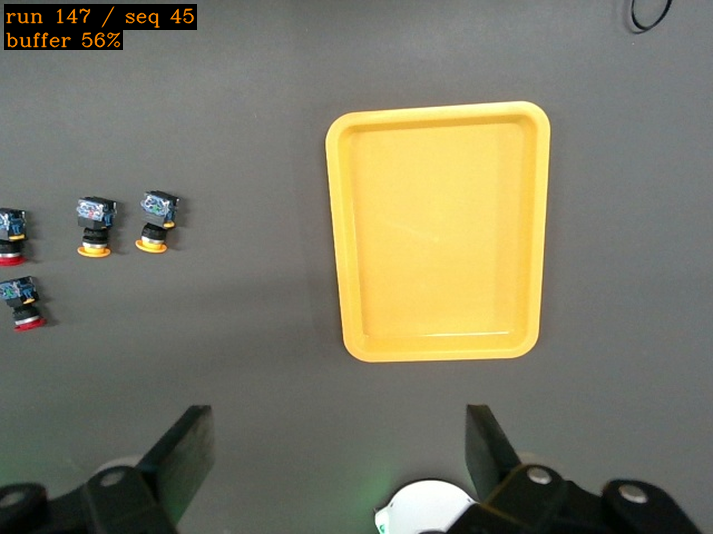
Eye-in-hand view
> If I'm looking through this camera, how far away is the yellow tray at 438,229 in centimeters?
57.2
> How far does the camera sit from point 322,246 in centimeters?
59.2
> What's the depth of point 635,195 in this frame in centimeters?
53.9
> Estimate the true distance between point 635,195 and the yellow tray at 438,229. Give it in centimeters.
25.0
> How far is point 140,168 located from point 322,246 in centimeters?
26.8
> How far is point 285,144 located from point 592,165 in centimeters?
38.7
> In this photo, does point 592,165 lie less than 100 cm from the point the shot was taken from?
Yes.
